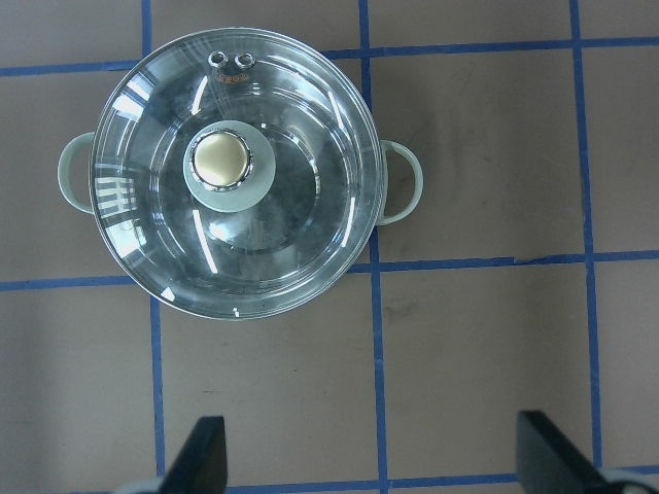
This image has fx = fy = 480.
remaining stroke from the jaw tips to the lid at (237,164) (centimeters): 18
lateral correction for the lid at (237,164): left
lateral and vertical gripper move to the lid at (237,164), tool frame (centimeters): 8 left / 10 up
